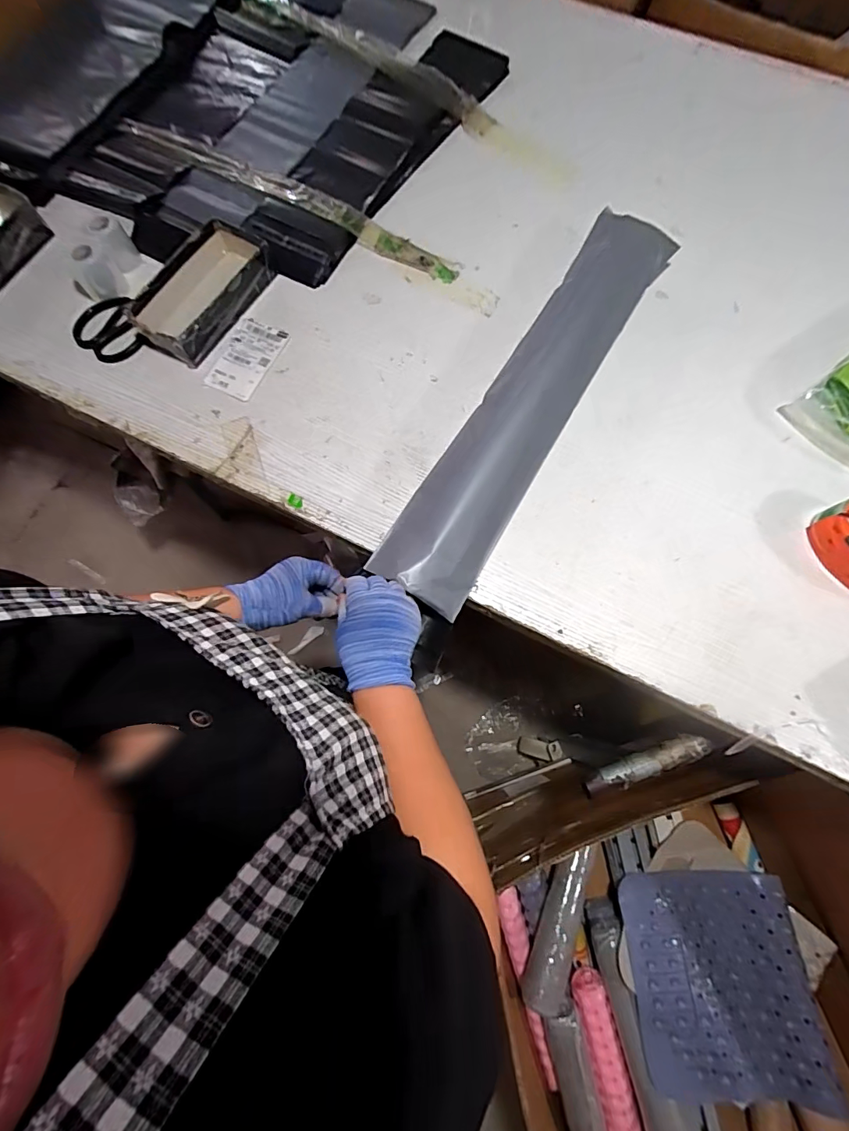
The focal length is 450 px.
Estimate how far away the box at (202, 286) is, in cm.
68.9
